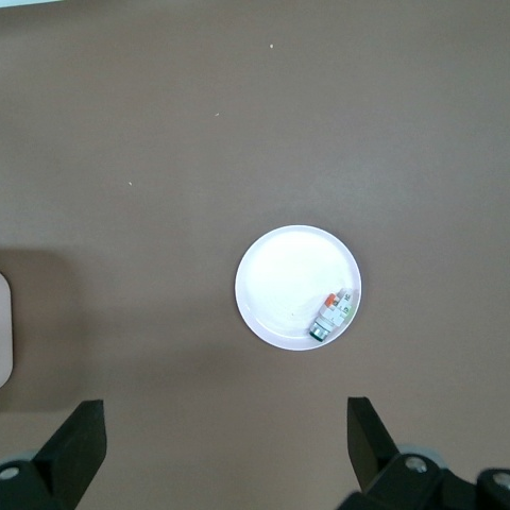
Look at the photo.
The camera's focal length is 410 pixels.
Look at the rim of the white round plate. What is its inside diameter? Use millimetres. 174 mm
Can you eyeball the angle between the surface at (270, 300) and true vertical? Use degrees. 88 deg
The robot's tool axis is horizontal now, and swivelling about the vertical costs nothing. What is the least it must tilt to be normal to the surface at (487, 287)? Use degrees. 90 deg
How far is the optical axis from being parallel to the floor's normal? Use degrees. 3 deg
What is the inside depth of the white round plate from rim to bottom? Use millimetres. 14 mm
